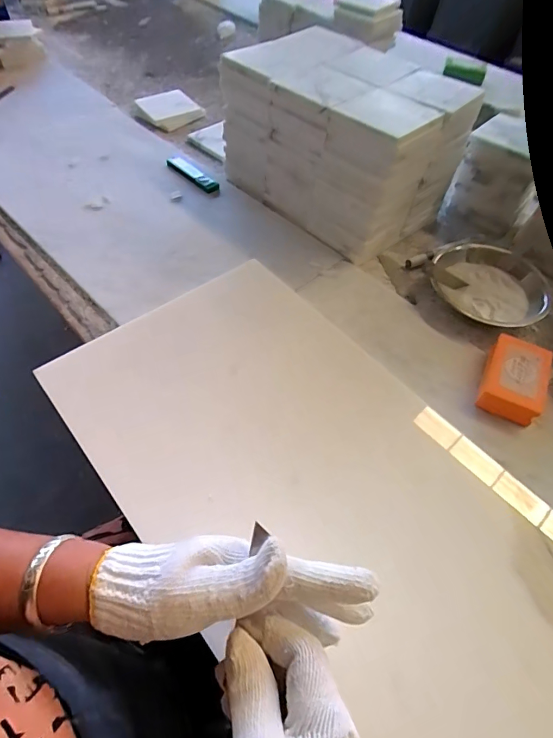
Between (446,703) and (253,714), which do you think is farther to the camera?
(446,703)

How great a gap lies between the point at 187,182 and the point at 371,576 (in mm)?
672

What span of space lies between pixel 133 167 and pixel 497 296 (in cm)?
62.7

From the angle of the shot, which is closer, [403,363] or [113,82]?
[403,363]

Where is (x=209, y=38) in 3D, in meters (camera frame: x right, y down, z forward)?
(-0.171, -0.848, 1.111)

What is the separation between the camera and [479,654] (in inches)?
13.53

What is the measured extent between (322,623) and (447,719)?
123 mm

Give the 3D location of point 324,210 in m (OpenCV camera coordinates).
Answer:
(0.068, -0.225, 0.614)

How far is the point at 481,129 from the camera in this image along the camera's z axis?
63.1 centimetres

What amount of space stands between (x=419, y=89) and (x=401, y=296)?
0.27m

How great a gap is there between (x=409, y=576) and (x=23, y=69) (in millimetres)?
1259

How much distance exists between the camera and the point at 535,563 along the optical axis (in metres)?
0.36

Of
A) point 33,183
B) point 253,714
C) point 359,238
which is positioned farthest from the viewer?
point 33,183

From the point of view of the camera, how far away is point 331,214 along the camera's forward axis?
1.996 feet

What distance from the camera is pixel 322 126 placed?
21.46 inches

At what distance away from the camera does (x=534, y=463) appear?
1.464 ft

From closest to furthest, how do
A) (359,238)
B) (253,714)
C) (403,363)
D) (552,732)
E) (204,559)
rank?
(253,714) < (204,559) < (552,732) < (403,363) < (359,238)

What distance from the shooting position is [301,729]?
21.9cm

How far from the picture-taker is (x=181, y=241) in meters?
0.63

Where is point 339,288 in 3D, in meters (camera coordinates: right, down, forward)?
(0.085, -0.108, 0.586)

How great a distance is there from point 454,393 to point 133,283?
42.6 centimetres

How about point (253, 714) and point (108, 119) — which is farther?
point (108, 119)

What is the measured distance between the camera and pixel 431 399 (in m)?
0.48
